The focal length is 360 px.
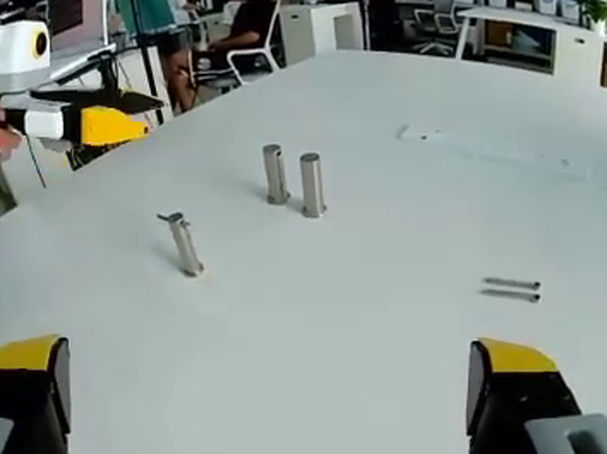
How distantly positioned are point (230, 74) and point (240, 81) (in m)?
0.085

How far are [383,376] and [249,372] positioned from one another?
3.60 inches

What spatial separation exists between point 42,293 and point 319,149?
402 mm

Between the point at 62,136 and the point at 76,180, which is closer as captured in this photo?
the point at 62,136

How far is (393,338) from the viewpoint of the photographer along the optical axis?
253 mm

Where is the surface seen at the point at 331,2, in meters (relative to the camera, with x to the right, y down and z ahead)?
(0.391, -2.462, 3.488)

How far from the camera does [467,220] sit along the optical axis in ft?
1.152

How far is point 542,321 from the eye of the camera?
23.9cm

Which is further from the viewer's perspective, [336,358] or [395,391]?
[336,358]

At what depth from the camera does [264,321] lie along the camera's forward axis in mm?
277

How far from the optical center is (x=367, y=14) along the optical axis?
12.113 ft

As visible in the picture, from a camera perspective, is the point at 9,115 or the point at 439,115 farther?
the point at 439,115

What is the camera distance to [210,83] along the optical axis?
222.5 centimetres

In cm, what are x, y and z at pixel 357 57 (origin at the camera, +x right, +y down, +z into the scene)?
(17.2, -49.4, 98.6)

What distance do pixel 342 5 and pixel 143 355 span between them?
4003 mm

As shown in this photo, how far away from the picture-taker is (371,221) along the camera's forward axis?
366 mm

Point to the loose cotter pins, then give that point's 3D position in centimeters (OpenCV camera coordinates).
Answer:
(515, 288), at (18.2, 5.7, 27.1)

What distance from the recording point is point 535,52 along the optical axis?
10.990ft
